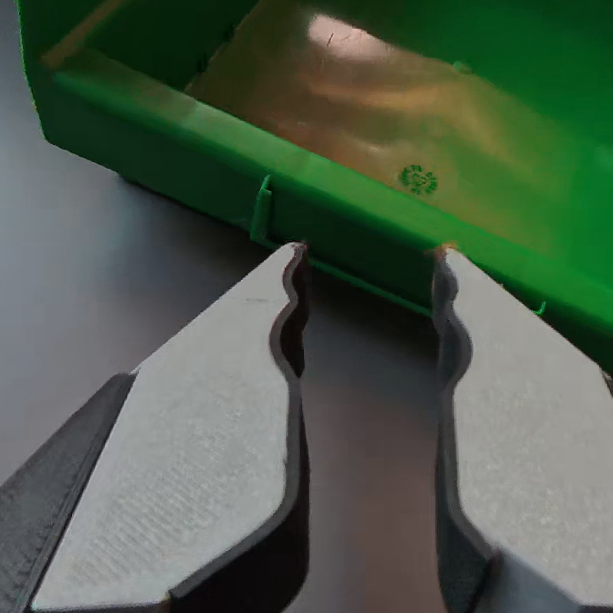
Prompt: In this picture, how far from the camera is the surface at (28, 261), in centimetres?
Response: 18.7 centimetres

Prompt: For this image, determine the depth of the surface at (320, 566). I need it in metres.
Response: 0.158 metres

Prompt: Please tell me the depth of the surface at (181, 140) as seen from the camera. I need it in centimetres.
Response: 15.7 centimetres

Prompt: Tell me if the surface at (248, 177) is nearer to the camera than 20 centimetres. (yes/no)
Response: yes

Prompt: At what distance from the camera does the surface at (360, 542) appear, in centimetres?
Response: 16.2 centimetres

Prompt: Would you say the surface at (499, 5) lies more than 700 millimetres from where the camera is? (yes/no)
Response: no

